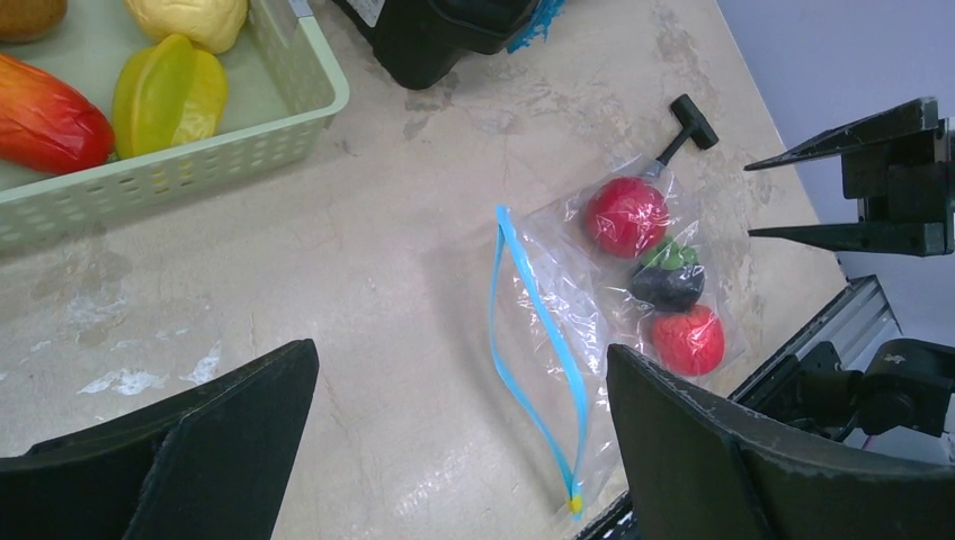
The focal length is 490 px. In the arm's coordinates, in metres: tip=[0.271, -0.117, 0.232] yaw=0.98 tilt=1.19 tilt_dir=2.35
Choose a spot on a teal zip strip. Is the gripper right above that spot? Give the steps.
Teal zip strip: pixel (508, 239)
Spot straight below the gripper: (331, 393)
Gap right in the picture ≈ 0.100 m
Gap up in the picture ≈ 0.107 m
Picture right, in the arm's axes = (cos(yaw), sin(yaw)) = (cos(0.98), sin(0.98)) = (0.557, 0.830)
Picture up, in the arm's axes = (-sin(yaw), cos(yaw)) = (-0.830, 0.557)
Move = gap right × picture right + gap up × picture up = 0.100 × (0.557, 0.830) + 0.107 × (-0.830, 0.557) = (-0.033, 0.143) m
New position = tip + move = (0.271, -0.117) + (-0.033, 0.143) = (0.238, 0.026) m
Distance to move = √((-0.033)² + 0.143²) = 0.147 m
Lined up (within 0.02 m)? 0.147 ≥ 0.02, so no
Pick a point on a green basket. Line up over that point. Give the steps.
Green basket: pixel (283, 72)
Spot straight below the gripper: (331, 393)
Gap right in the picture ≈ -0.062 m
Gap up in the picture ≈ 0.220 m
Picture right, in the arm's axes = (cos(yaw), sin(yaw)) = (cos(0.98), sin(0.98)) = (0.557, 0.830)
Picture up, in the arm's axes = (-sin(yaw), cos(yaw)) = (-0.830, 0.557)
Move = gap right × picture right + gap up × picture up = -0.062 × (0.557, 0.830) + 0.220 × (-0.830, 0.557) = (-0.217, 0.071) m
New position = tip + move = (0.271, -0.117) + (-0.217, 0.071) = (0.054, -0.046) m
Distance to move = √((-0.217)² + 0.071²) = 0.228 m
Lined up already (within 0.02 m)? 0.228 ≥ 0.02, so no
